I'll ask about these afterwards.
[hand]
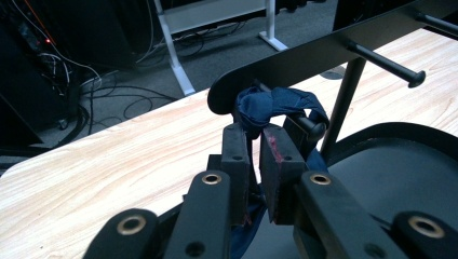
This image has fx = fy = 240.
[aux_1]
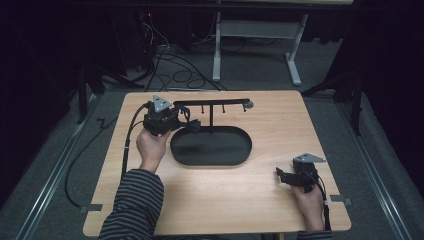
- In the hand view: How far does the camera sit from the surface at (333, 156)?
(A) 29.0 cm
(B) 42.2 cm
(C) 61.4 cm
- (A) 29.0 cm
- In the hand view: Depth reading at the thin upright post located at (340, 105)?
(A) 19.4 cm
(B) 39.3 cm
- (A) 19.4 cm
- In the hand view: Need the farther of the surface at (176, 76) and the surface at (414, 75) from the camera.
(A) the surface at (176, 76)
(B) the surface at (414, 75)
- (A) the surface at (176, 76)
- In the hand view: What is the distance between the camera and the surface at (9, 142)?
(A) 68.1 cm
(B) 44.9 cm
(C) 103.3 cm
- (C) 103.3 cm
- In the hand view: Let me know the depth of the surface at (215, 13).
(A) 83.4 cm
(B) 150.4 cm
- (B) 150.4 cm
